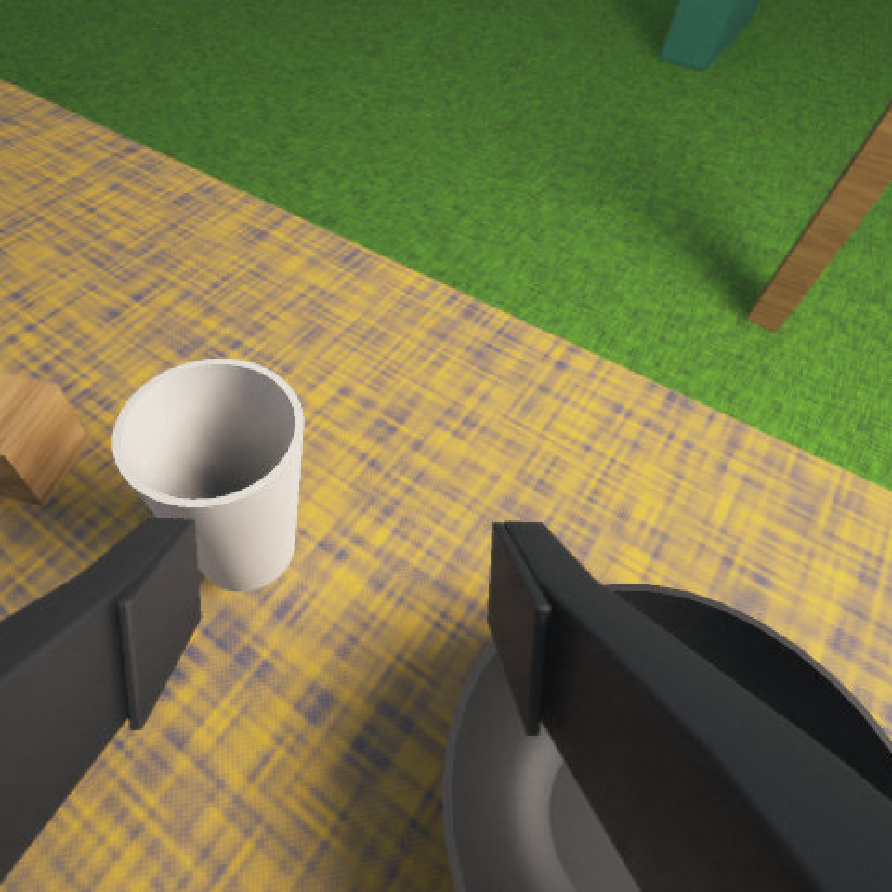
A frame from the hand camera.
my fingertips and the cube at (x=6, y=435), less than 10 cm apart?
No
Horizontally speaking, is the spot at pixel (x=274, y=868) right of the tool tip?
No
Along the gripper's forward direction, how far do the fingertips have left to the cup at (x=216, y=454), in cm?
About 14.2 cm
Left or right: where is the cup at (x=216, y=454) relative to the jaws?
Left
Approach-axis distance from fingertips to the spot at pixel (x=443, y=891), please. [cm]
About 5.0 cm
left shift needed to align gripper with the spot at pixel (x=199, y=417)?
Yes
